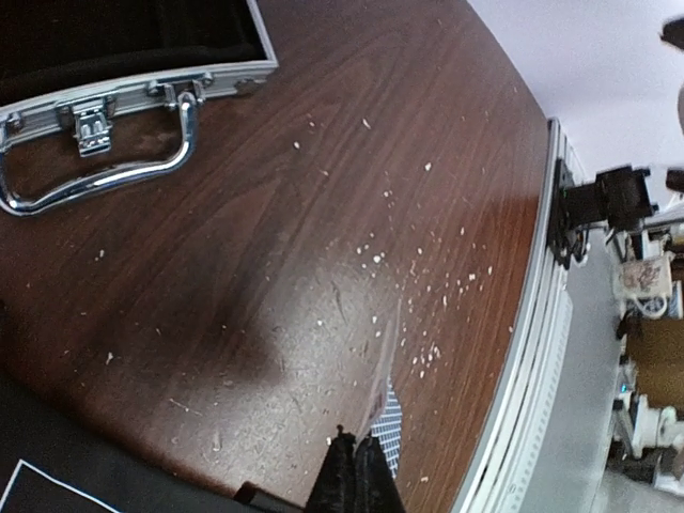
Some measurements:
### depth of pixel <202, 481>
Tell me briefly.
The z-distance from the camera to pixel <202, 481> is 0.150 m.

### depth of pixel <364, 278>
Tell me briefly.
The z-distance from the camera to pixel <364, 278> is 0.231 m.

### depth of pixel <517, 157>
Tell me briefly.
The z-distance from the camera to pixel <517, 157> is 0.411 m.

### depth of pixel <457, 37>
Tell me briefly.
The z-distance from the camera to pixel <457, 37> is 0.375 m.

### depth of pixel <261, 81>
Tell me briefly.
The z-distance from the camera to pixel <261, 81> is 0.184 m.

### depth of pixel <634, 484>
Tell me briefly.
The z-distance from the camera to pixel <634, 484> is 0.715 m.

